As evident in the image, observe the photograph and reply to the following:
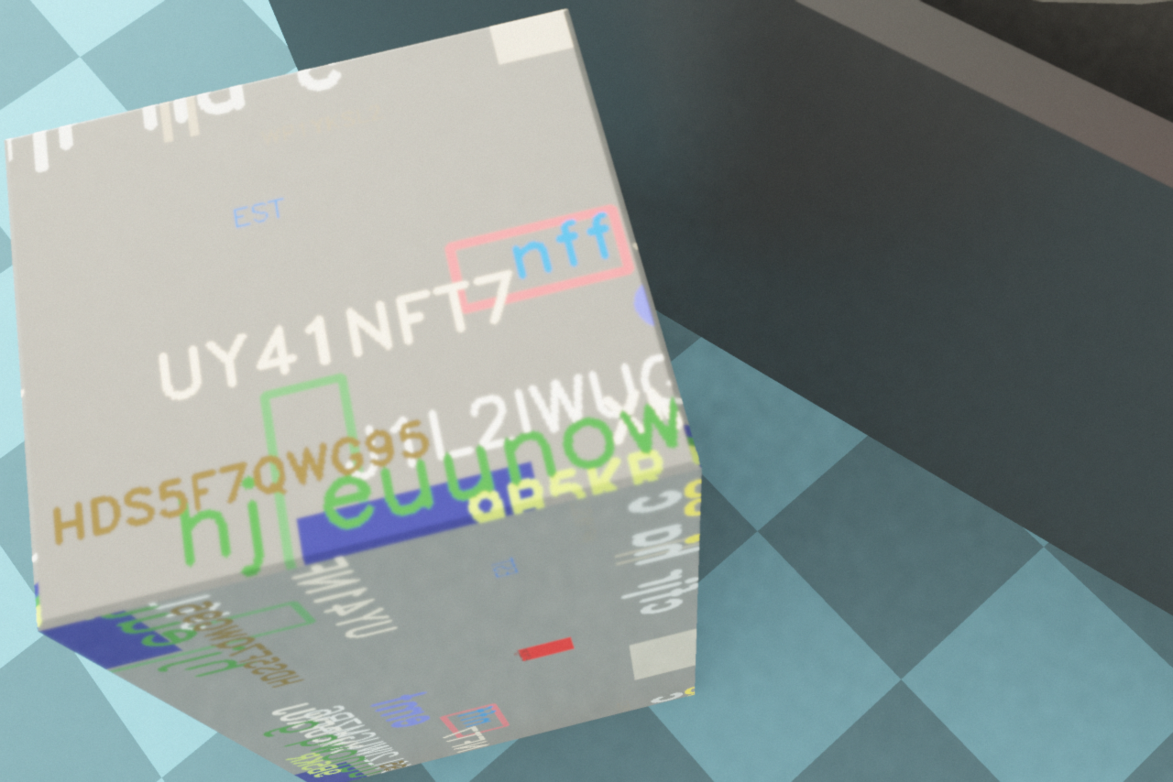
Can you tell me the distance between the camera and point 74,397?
160 mm

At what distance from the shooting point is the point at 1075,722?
0.261 metres

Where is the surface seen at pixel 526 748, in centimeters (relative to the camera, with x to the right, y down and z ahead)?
(-1.2, 7.0, 26.6)

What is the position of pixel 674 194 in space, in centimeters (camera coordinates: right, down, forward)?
(1.6, -3.7, 25.3)

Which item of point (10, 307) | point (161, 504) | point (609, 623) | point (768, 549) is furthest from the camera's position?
point (10, 307)

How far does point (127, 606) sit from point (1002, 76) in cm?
12.7

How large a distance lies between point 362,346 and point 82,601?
0.138 ft

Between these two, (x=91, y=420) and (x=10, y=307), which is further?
(x=10, y=307)

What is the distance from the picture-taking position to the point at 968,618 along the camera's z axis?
27.1 cm

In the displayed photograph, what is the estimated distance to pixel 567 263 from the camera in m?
0.163

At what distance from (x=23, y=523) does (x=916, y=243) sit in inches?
7.72

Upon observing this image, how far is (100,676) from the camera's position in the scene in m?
0.278

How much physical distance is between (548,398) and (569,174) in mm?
30

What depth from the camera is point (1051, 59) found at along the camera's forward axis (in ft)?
0.732

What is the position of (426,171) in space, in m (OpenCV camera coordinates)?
(-0.020, -0.027, 0.170)

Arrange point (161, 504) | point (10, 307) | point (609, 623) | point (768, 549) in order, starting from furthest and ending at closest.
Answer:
point (10, 307) > point (768, 549) > point (609, 623) > point (161, 504)

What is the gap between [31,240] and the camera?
0.169 metres

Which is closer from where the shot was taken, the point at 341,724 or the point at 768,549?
the point at 341,724

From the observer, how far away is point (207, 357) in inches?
6.34

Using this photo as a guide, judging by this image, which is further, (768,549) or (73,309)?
(768,549)

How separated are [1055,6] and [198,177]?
13.2cm

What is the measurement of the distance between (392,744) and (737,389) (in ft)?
0.345

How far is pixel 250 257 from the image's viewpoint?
0.166 meters
